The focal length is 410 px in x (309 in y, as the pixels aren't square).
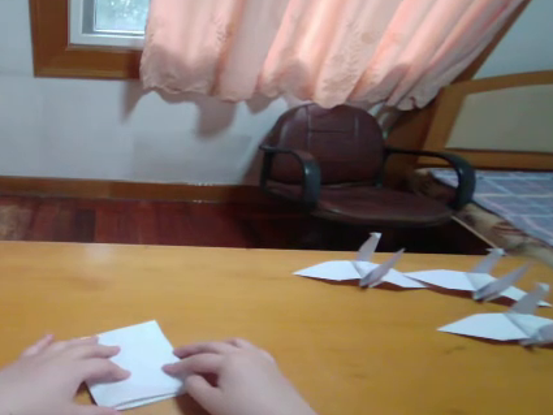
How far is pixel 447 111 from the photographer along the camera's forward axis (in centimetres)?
206.5

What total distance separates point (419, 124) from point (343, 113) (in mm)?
352

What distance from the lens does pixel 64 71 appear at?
1478mm

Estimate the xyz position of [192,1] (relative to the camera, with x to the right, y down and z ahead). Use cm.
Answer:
(-28.0, -94.4, 144.1)

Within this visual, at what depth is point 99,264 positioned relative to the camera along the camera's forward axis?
1.721 ft

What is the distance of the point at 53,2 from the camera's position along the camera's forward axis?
1.300m

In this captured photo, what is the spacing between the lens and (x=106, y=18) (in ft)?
19.178

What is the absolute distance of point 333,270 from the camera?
2.106ft

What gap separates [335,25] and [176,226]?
118.5 cm

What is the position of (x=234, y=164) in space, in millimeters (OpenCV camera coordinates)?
(-207, -285, 2133)

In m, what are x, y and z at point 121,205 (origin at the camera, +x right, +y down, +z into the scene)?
(-0.709, -0.015, 1.872)

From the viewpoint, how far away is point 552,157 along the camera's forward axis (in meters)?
2.693

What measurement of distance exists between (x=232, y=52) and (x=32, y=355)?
5.118ft

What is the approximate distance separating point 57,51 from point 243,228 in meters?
1.340

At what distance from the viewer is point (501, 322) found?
25.34 inches

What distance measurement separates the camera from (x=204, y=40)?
5.088ft

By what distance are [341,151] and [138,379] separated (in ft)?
5.562

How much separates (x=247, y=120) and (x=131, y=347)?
66.73 inches
